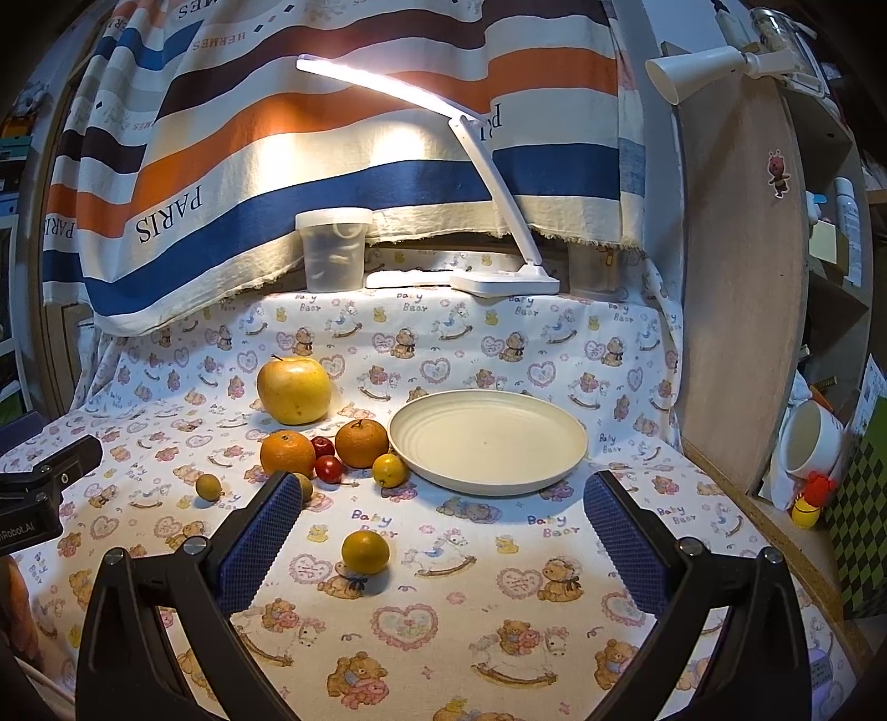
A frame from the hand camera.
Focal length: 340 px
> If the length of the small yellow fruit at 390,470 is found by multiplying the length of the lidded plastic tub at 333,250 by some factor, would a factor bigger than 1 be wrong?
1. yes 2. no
1
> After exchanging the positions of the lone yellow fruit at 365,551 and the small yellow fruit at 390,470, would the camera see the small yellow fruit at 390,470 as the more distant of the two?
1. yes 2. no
2
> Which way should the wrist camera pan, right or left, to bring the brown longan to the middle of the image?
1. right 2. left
2
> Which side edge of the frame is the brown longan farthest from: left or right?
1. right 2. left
1
